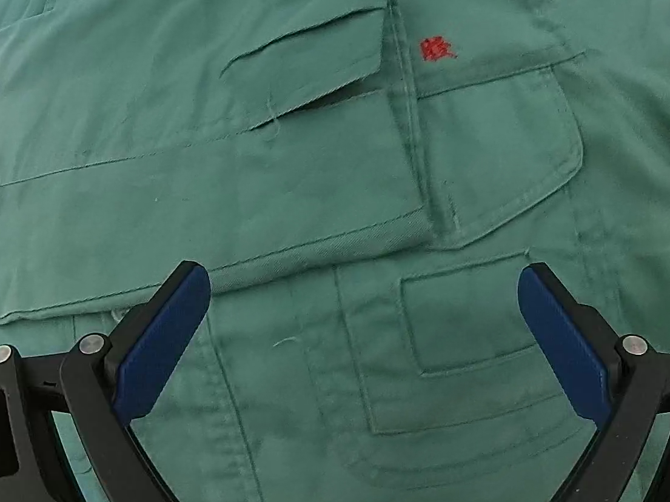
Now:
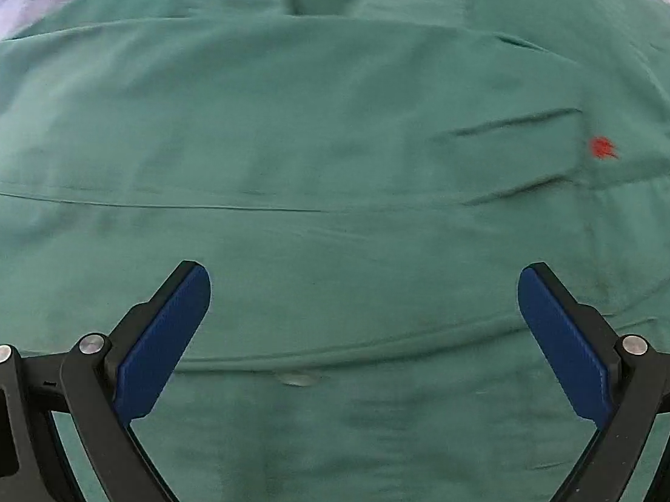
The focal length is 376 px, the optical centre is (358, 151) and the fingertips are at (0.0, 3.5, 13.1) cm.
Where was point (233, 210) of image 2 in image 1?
[75, 170]
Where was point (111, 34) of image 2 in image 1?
out of view
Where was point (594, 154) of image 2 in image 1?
[424, 56]
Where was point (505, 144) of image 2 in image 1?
[291, 59]
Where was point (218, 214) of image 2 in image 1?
[66, 176]
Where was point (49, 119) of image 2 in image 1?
out of view
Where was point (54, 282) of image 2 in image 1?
out of view
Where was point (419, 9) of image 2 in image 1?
out of view
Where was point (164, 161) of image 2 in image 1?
[32, 139]
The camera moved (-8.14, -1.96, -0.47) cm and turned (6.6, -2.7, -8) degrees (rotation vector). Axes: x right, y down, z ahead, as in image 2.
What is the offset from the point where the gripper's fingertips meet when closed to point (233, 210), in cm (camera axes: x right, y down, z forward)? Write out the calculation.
In image 1: (75, 170)
Lens distortion: too large to triangulate
Depth by eye ≈ 16.0 cm
Right of the camera ≈ -5.6 cm
Down from the camera ≈ 2.6 cm
From the fingertips = (right, down, depth) - fingertips = (-5.6, 2.6, 16.0) - (0.0, 3.5, 13.1) = (-5.6, -0.9, 2.9) cm
Is that point where the fingertips would close? no
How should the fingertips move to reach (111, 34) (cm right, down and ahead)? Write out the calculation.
In image 1: out of view, so can't triangulate
Depth by eye ≈ 18.6 cm
Right of the camera ≈ -15.2 cm
Down from the camera ≈ -7.2 cm
From the fingertips = (right, down, depth) - fingertips = (-15.2, -7.2, 18.6) - (0.0, 3.5, 13.1) = (-15.2, -10.7, 5.5) cm
Is that point where the fingertips would close? no
